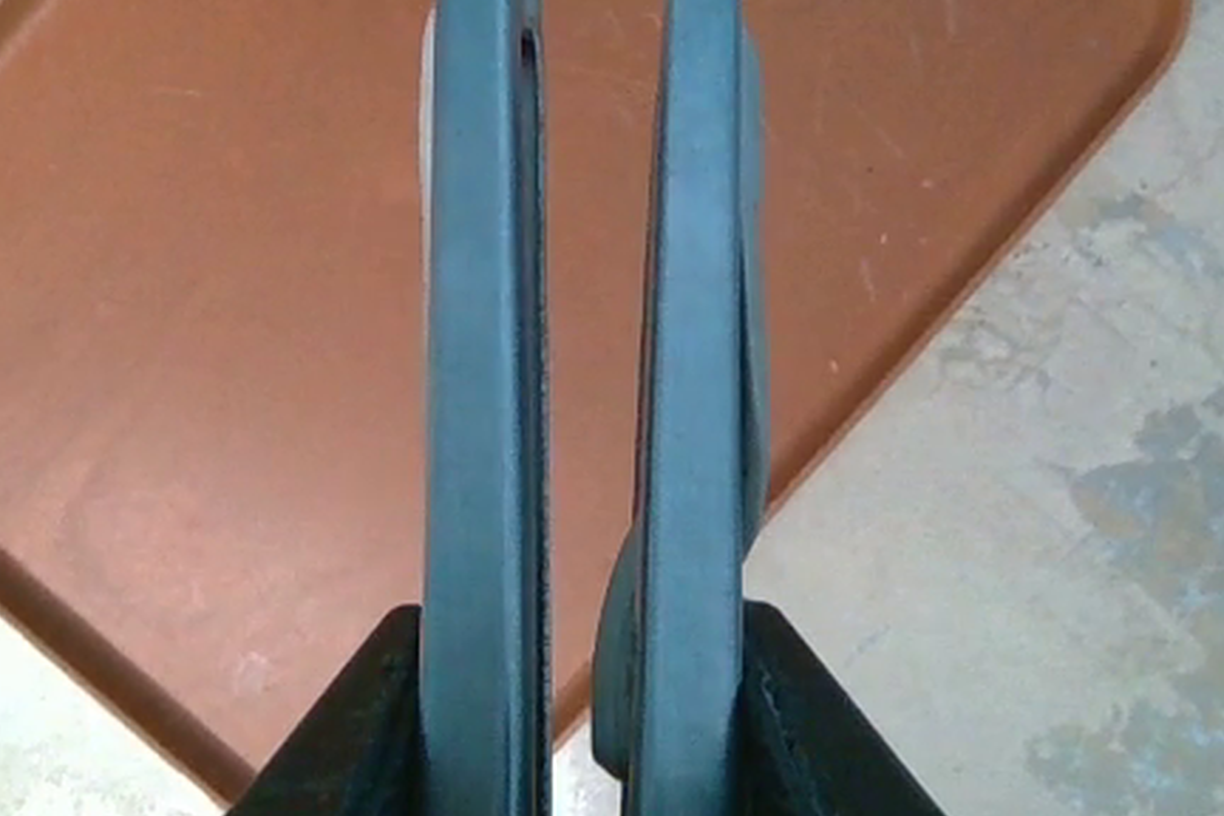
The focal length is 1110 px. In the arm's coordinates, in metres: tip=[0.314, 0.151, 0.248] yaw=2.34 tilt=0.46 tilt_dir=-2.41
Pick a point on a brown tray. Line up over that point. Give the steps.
Brown tray: pixel (97, 324)
Spot straight below the gripper: (584, 661)
Gap right in the image ≈ -0.142 m
Gap up in the image ≈ 0.015 m
Image right, in the arm's axes = (cos(yaw), sin(yaw)) = (cos(2.34), sin(2.34)) = (-0.696, 0.718)
Image up, in the arm's axes = (-sin(yaw), cos(yaw)) = (-0.718, -0.696)
Move = gap right * image right + gap up * image up = -0.142 * (-0.696, 0.718) + 0.015 * (-0.718, -0.696) = (0.088, -0.112) m
New position = tip + move = (0.314, 0.151) + (0.088, -0.112) = (0.402, 0.039) m
Length of the move = sqrt(0.088^2 + (-0.112)^2) = 0.142 m
Lined up already (within 0.02 m)? 0.142 >= 0.02, so no
